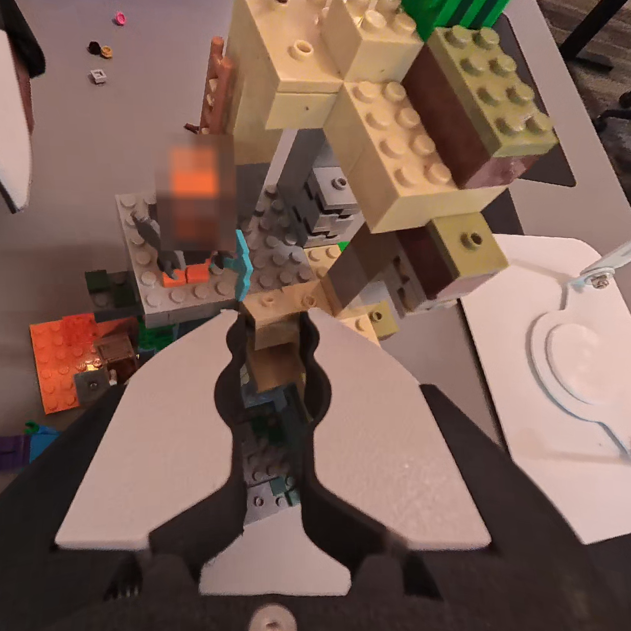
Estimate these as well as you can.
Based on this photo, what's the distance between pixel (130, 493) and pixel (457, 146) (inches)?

around 3.7in

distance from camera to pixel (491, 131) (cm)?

around 8.8cm

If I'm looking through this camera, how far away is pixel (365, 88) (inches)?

around 3.8in

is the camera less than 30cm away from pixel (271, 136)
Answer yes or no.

yes

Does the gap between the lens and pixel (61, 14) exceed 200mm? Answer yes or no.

yes

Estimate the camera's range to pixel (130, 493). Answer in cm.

around 6.5cm

